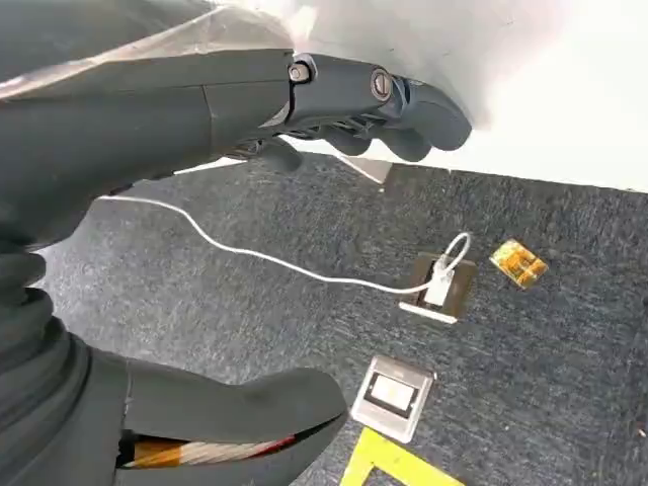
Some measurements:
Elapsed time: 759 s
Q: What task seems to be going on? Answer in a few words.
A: Reaching toward a white surface
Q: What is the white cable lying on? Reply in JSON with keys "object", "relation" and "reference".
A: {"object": "white cable", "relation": "on", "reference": "dark carpet"}
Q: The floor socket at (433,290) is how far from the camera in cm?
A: 75.8 cm
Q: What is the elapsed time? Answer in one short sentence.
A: The elapsed time is 759 s.
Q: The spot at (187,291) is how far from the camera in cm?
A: 108.9 cm
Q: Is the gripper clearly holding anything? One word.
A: No
